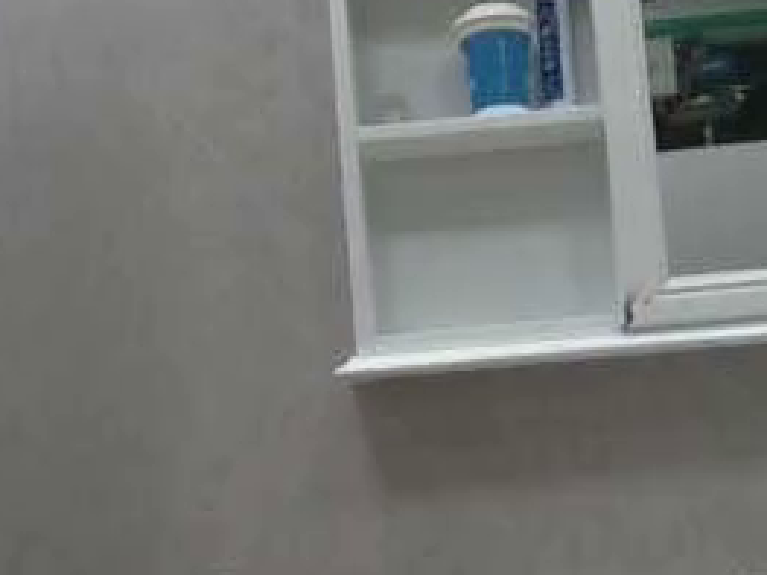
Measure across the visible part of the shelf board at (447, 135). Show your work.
Real size ≈ 25.5 cm
Endpoints: (359, 143), (600, 123)
Size in the image = √((600 - 359)² + (143 - 123)²) = 242 px
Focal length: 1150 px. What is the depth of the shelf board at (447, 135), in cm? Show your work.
Distance = focal length · real size / size in the image = 1150 · 25.5 / 242 = 121.2 cm
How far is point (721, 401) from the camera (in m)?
1.25
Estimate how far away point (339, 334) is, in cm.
129.0
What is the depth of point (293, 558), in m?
1.27
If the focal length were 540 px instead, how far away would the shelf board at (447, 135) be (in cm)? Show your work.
Distance = focal length · real size / size in the image = 540 · 25.5 / 242 = 56.9 cm
